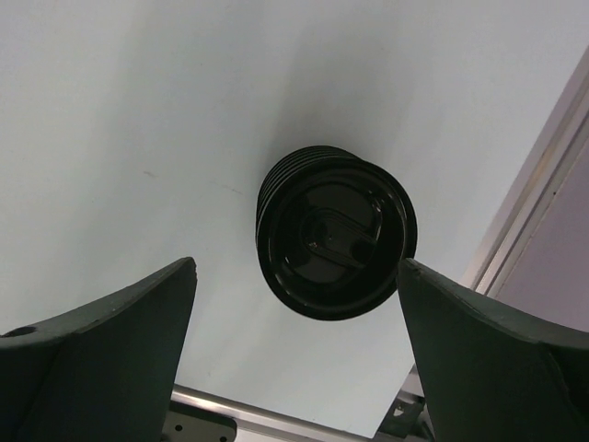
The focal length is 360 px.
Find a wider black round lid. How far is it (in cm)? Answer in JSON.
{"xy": [336, 232], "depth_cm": 20.6}
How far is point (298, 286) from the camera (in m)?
0.202
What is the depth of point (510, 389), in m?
0.069
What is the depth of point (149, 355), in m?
0.102
